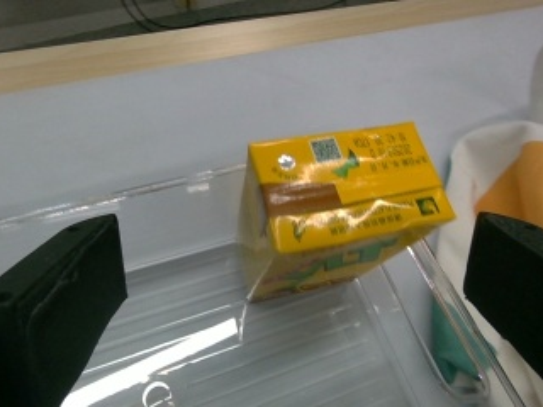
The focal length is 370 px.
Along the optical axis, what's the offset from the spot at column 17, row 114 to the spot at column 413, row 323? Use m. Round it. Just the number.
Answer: -0.04
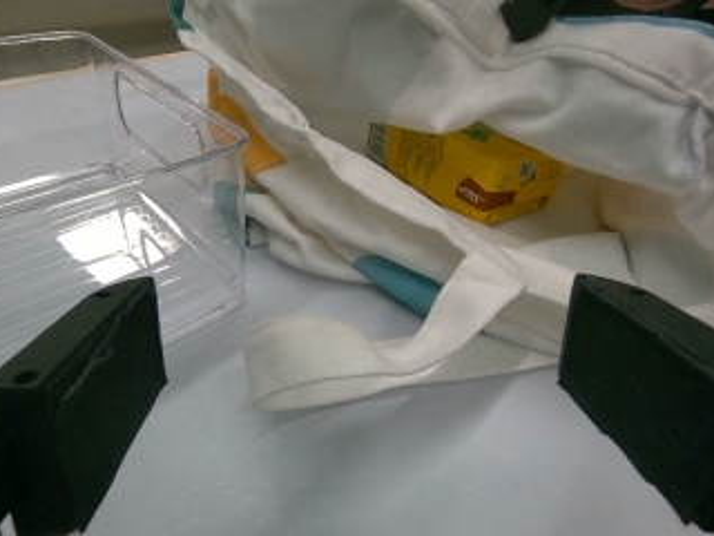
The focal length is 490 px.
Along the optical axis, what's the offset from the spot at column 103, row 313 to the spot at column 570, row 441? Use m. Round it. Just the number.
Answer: 0.11
